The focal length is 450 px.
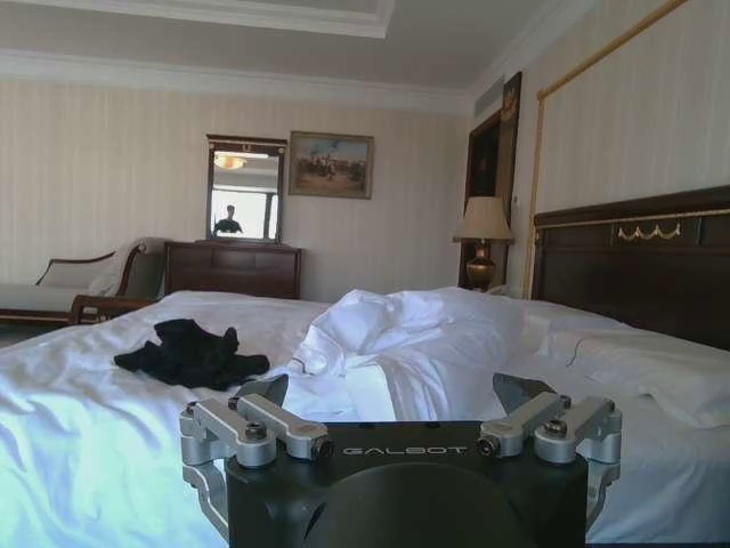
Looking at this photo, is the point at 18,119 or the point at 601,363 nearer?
the point at 601,363

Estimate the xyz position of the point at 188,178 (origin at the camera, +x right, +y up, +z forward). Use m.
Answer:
(-1.686, 0.963, 4.237)

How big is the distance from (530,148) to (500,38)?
92.8 cm

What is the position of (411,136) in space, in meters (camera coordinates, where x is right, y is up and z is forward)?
(0.431, 1.405, 4.384)

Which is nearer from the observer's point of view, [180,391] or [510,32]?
[180,391]

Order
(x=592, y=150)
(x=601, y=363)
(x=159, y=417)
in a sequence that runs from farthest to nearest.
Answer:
(x=592, y=150) > (x=601, y=363) > (x=159, y=417)

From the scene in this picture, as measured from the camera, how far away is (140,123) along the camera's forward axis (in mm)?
4159

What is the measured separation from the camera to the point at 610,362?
4.266 feet

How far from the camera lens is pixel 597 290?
213.7 centimetres

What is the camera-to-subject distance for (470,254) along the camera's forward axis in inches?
171.28

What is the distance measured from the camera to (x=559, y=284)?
2474 mm

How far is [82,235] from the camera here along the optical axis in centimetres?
419.3

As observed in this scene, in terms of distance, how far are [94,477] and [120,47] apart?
4.12 meters

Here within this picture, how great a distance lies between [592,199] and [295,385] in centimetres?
200.2

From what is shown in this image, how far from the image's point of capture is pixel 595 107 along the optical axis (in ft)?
7.51

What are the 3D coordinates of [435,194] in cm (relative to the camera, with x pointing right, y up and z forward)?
(67.3, 84.8, 444.9)

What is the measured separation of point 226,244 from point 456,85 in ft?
8.50

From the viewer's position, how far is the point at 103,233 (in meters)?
4.21

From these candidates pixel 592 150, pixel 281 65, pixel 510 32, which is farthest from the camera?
pixel 281 65

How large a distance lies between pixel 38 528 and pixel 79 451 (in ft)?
0.41

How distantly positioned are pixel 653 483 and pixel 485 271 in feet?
7.67

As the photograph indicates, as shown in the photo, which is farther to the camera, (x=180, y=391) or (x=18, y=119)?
(x=18, y=119)

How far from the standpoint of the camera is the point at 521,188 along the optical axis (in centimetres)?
313.2
